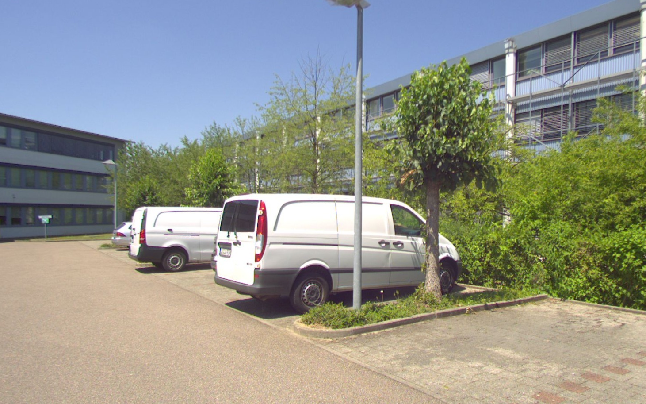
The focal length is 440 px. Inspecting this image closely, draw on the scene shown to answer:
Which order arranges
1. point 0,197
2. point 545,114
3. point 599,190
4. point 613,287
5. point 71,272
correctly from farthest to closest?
1. point 0,197
2. point 545,114
3. point 71,272
4. point 599,190
5. point 613,287

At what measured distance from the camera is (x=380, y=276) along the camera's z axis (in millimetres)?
7651

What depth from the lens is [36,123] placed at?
39578 mm

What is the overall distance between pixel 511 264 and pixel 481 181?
2899 mm

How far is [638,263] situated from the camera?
6.83 m

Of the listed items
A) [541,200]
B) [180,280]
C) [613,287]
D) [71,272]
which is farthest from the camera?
[71,272]

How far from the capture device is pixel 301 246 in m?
6.74

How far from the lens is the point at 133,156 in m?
40.3

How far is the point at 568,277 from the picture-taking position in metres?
8.19

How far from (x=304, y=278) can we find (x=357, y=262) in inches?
40.3

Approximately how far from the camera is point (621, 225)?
743 cm

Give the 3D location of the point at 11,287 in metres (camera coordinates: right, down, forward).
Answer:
(-7.22, 1.95, 10.58)

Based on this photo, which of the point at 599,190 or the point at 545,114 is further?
the point at 545,114

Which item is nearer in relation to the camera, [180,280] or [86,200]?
[180,280]

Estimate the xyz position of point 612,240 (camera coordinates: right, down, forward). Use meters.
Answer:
(4.99, 0.63, 7.34)

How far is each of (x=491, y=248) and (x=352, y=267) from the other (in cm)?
394

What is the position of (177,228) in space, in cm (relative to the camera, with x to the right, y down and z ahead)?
(-421, 77, 1304)

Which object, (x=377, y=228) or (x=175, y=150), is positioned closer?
(x=377, y=228)

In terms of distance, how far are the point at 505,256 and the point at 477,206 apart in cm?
608

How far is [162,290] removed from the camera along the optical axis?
9.75 metres

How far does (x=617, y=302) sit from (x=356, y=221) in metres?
4.95

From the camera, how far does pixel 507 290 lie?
813cm

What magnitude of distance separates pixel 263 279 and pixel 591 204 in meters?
6.50
